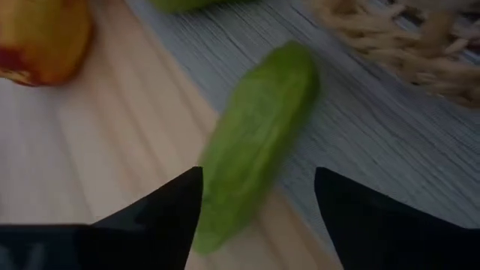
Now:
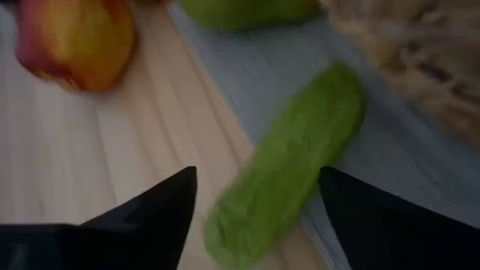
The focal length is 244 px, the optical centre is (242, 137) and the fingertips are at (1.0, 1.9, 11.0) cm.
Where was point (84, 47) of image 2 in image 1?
[35, 34]
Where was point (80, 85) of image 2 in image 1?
[34, 78]
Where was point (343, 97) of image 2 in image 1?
[295, 72]
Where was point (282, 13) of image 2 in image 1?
out of view
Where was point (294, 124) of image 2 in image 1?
[249, 99]
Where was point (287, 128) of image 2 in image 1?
[243, 102]
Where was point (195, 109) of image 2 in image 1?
[162, 94]
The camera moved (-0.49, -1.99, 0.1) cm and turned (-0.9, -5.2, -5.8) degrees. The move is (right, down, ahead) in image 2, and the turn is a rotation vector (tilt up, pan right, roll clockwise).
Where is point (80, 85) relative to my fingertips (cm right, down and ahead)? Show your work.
In image 1: (34, 78)
Lens distortion: small
Corrected for the turn = (34, 78) rotated by (0.9, 5.2, 5.8) degrees = (75, 60)
Shift in y = 60 − 85 = -25 px
Pixels from centre = 60 − 137 = -77 px
Depth = (focal length × move down − pixels from centre × move ahead) ÷ shift = (244 × (-1.99) − (-77) × 0.1) ÷ (-25) = (-485.56 − (-7.7)) ÷ (-25) = -477.86 ÷ (-25) = 19.1 cm
Right of the camera = (x − centre x) × depth ÷ focal length = (80 − 242) × 19.1 ÷ 244 = -12.7 cm
Down from the camera = (y − centre y) × depth ÷ focal length = (85 − 137) × 19.1 ÷ 244 = -4.1 cm
From the fingertips = (right, down, depth) − fingertips = (-12.7, -4.1, 19.1) − (1.0, 1.9, 11.0) = (-13.7, -6.0, 8.1) cm
Between the fingers? no
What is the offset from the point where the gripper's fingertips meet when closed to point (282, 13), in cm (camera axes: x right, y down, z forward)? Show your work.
In image 1: out of view, so can't triangulate
Depth by eye ≈ 16.1 cm
Right of the camera = (x − centre x) × depth ÷ focal length = (282 − 242) × 16.1 ÷ 244 = 2.6 cm
Down from the camera = (y − centre y) × depth ÷ focal length = (13 − 137) × 16.1 ÷ 244 = -8.2 cm
From the fingertips = (right, down, depth) − fingertips = (2.6, -8.2, 16.1) − (1.0, 1.9, 11.0) = (1.6, -10.1, 5.1) cm
Between the fingers? no
